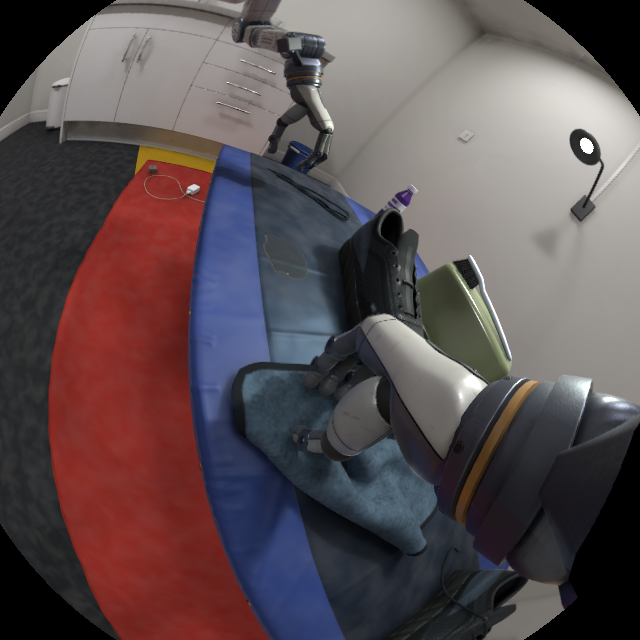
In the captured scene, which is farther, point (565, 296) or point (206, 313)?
point (565, 296)

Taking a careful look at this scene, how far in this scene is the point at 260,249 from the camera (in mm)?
272

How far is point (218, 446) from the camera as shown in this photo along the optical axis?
5.33 inches

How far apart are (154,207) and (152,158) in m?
0.52

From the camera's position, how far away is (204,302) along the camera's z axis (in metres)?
0.19

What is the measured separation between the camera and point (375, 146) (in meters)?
1.54

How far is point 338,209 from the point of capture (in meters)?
0.52

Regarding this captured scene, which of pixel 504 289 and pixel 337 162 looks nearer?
pixel 504 289

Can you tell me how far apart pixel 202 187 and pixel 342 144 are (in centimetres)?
141.0

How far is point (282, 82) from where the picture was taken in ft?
2.37

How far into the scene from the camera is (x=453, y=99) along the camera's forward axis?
90.3cm

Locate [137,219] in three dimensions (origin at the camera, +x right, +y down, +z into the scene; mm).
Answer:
(-664, -365, 587)

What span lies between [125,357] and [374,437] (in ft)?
1.91

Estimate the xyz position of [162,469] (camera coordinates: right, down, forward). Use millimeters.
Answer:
(-338, 321, 334)

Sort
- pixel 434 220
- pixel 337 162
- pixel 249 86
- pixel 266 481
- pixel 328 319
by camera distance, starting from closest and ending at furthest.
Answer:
pixel 266 481 → pixel 328 319 → pixel 249 86 → pixel 434 220 → pixel 337 162

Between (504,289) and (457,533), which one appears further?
(504,289)

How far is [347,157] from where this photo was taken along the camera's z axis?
1749 mm

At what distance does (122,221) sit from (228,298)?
77.2cm

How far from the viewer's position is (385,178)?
57.27 inches

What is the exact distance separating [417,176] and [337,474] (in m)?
1.66

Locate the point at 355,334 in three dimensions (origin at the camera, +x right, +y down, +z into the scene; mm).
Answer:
(23, 10, 149)

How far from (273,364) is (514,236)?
1.22 meters

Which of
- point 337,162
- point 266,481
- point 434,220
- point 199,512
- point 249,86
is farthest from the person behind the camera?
point 337,162
